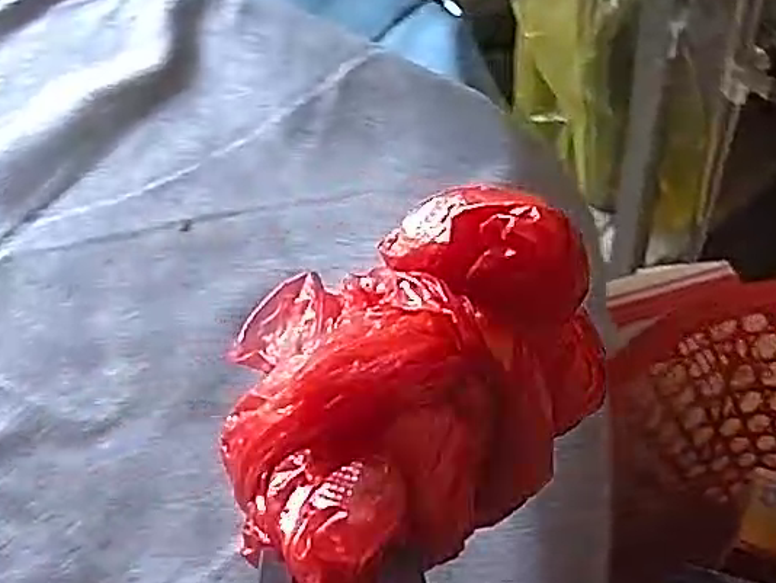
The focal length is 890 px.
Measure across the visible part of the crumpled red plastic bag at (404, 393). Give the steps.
Physical size ≈ 7.0 cm
Endpoints: (238, 521), (587, 254)
Size in pixels = √((587 − 238)² + (521 − 254)²) = 439 px
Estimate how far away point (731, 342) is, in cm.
35.5
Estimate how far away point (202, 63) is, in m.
0.39
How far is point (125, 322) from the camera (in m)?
0.31
